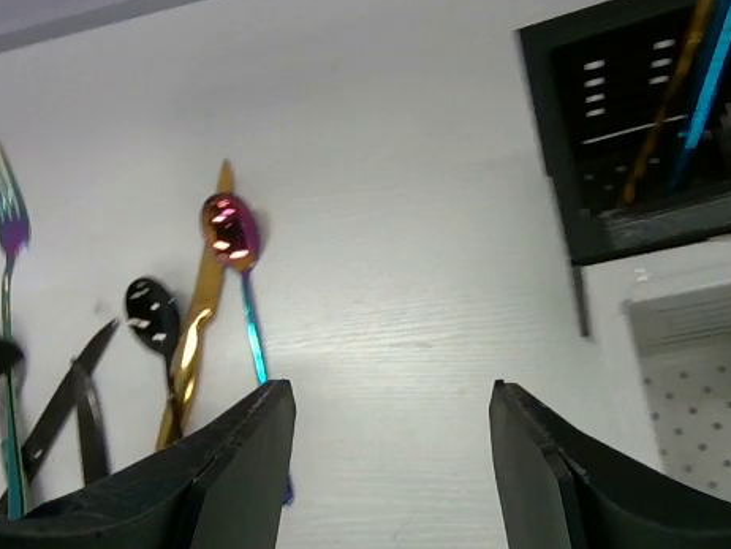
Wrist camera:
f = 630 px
Judging from the image, how far is the spot at (x=121, y=344) from the spot at (x=651, y=369)?
a: 56 cm b: 35 cm
b
Which has the larger depth value, the black caddy at pixel (x=540, y=136) or the spot at (x=651, y=369)?
a: the spot at (x=651, y=369) b: the black caddy at pixel (x=540, y=136)
a
How far does the spot at (x=10, y=100) lie from the point of view of this shot?
a: 117 cm b: 57 cm c: 241 cm d: 28 cm
b
How far off is the spot at (x=195, y=56) from whoever took this picture?
a: 19 cm b: 51 cm c: 84 cm d: 31 cm
b
How far is the spot at (x=564, y=192) from me, looking through this camera?
a: 35 cm b: 23 cm
b
The spot at (x=280, y=122) is less than 90 cm from camera, true?
a: Yes b: No
a
